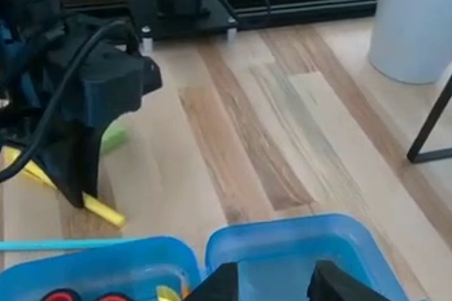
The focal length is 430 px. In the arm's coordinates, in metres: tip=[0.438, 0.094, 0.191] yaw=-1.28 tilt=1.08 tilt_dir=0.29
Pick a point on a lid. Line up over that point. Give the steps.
Lid: pixel (295, 253)
Going straight down, the gripper lands: below the picture
Offset right in the picture ≈ 0.041 m
Offset up in the picture ≈ 0.141 m
Picture right, in the arm's axes = (cos(yaw), sin(yaw)) = (cos(-1.28), sin(-1.28)) = (0.287, -0.958)
Picture up, in the arm's axes = (-sin(yaw), cos(yaw)) = (0.958, 0.287)
Move = offset right * picture right + offset up * picture up = 0.041 * (0.287, -0.958) + 0.141 * (0.958, 0.287) = (0.147, 0.001) m
Target = tip + move = (0.438, 0.094) + (0.147, 0.001) = (0.585, 0.095) m
Length of the move = sqrt(0.147^2 + 0.001^2) = 0.147 m
Lined up before moving (within 0.02 m)? 0.147 >= 0.02, so no
